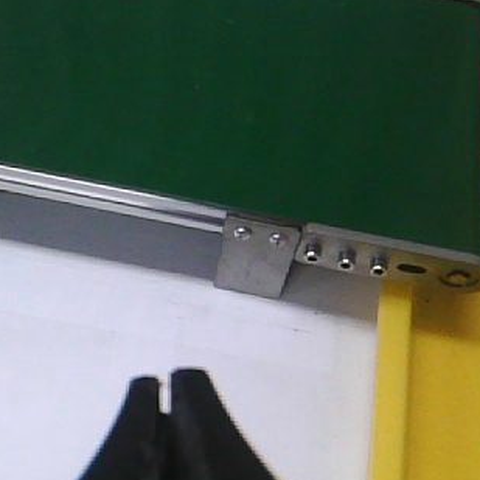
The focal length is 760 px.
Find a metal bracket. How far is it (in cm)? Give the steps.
Location: (258, 249)
Opposite edges: (222, 250), (290, 263)
Span in the image = sqrt((290 - 222)^2 + (263 - 250)^2) = 69 px
Real span: about 3.2 cm
Distance from the camera = focal length * real span / span in the image = 760 * 3.2 / 69 = 35.2 cm
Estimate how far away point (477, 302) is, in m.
0.384
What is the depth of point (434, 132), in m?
0.351
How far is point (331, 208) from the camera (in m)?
0.329
